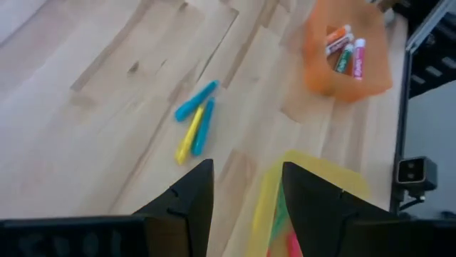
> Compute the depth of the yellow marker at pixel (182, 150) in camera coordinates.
The camera is separated from the yellow marker at pixel (182, 150) by 297 millimeters.
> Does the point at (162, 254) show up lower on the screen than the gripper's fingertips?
Yes.
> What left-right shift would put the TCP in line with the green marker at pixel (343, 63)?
The horizontal offset in the image from the tool tip to the green marker at pixel (343, 63) is 198 millimeters right.
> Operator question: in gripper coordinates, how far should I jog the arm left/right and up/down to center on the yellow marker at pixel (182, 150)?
The alignment correction needed for the yellow marker at pixel (182, 150) in the end effector's frame is 72 millimeters left and 70 millimeters down.
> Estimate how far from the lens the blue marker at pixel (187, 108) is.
In this image, the depth of the blue marker at pixel (187, 108) is roughly 316 millimeters.
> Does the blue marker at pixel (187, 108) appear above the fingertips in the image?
Yes.
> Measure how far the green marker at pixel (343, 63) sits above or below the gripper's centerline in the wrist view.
In the end effector frame, the vertical misalignment between the approach axis and the green marker at pixel (343, 63) is 28 millimeters up.
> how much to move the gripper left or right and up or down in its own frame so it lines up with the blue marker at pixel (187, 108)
To center the blue marker at pixel (187, 108) on the tool axis, the gripper moves 69 millimeters left and 23 millimeters down.
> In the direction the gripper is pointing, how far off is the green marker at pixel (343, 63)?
Along the tool axis, the green marker at pixel (343, 63) sits beyond the tool tip by 347 millimeters.
